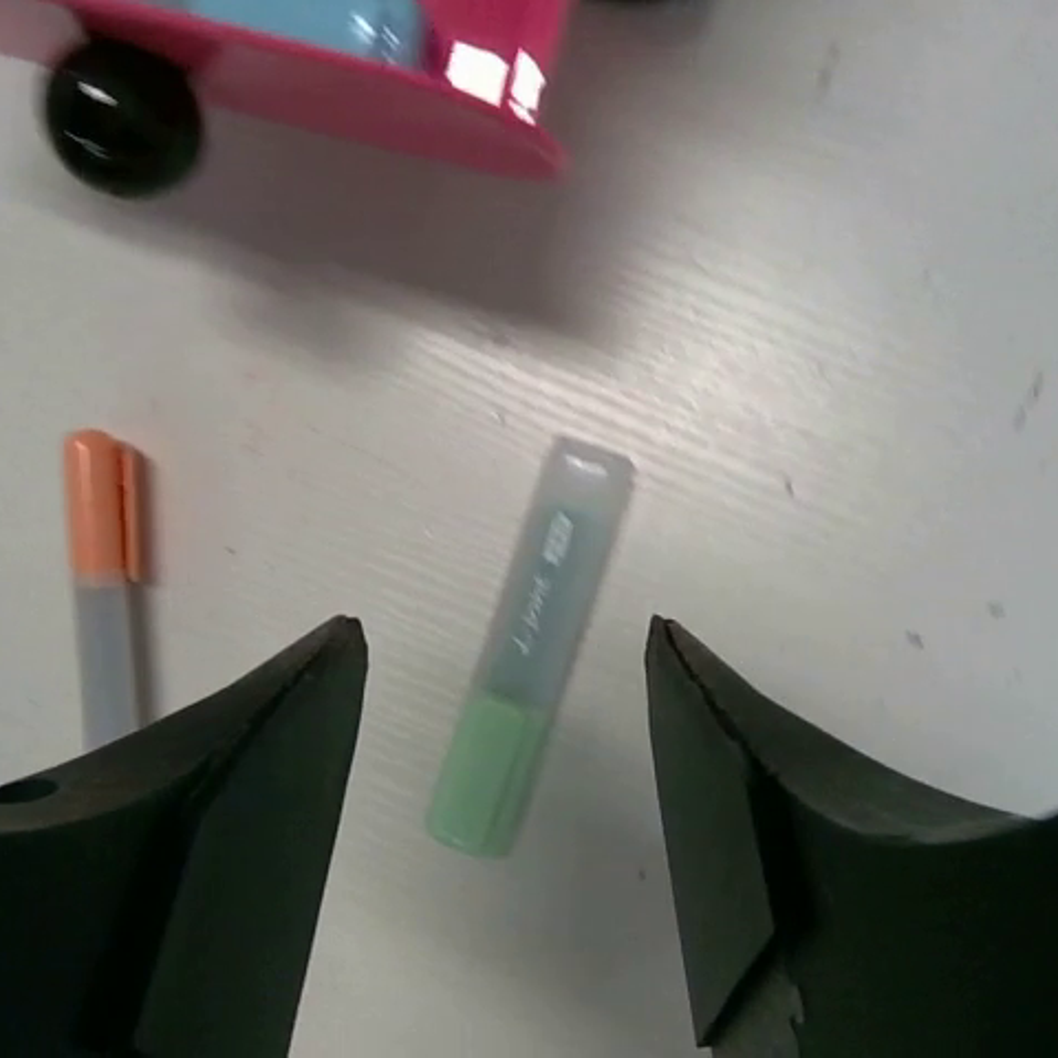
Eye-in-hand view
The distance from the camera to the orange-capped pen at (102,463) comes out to 248 millimeters.
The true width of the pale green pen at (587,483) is 25 millimeters.
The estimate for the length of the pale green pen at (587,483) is 120 millimeters.
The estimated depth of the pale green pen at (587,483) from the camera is 242 millimeters.
